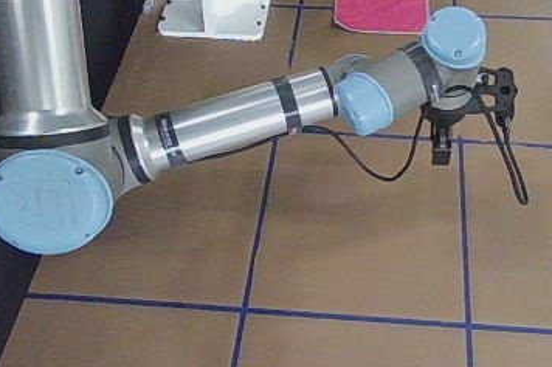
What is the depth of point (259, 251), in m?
1.085
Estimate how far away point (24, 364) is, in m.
0.967
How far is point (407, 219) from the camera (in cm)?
112.5
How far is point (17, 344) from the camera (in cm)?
98.6
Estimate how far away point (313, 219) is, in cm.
112.3
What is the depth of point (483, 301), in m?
1.031
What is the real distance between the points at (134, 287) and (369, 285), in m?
0.430
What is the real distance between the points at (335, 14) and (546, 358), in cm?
93.1
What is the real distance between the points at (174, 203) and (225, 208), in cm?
10.5
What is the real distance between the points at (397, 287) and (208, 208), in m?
0.403
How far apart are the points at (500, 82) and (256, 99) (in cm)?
34.3
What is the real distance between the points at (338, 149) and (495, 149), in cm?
33.3
